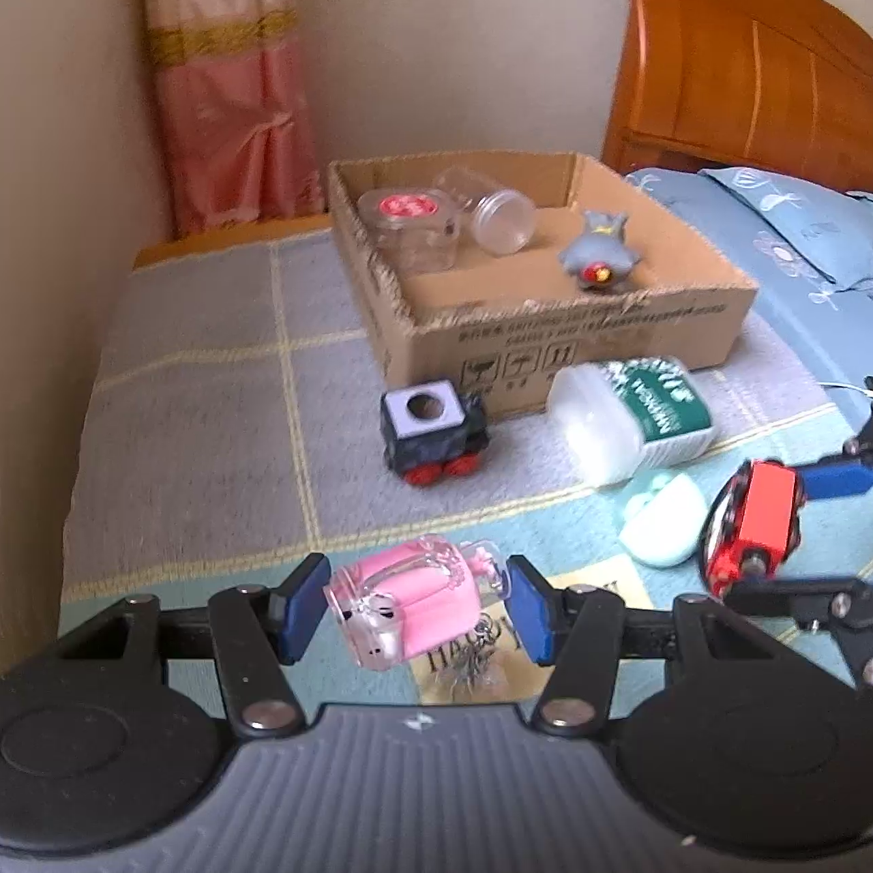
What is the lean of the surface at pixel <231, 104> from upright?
12 degrees.
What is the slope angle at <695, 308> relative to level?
88 degrees.
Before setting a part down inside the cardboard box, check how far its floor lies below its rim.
6.3 centimetres.
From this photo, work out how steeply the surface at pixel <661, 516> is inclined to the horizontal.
7 degrees.
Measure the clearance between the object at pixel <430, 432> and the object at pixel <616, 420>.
4.9 centimetres.
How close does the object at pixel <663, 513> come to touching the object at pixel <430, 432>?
7.4 centimetres.
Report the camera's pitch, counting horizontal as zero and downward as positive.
51 degrees.
